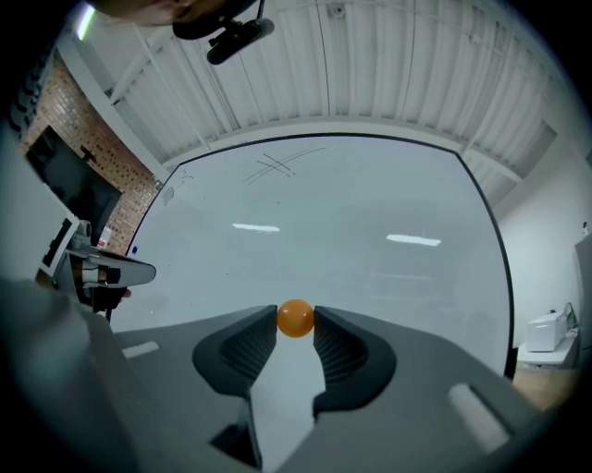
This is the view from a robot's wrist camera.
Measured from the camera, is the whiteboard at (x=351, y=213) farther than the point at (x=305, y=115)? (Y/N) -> N.
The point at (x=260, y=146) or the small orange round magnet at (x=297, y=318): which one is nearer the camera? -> It looks like the small orange round magnet at (x=297, y=318) is nearer.
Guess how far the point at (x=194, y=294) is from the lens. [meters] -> It's 0.230 meters away.
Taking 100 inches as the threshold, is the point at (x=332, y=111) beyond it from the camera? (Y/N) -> N.
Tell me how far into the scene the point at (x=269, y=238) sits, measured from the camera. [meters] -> I'd estimate 0.257 meters.
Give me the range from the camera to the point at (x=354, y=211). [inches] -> Depth: 9.9 inches.
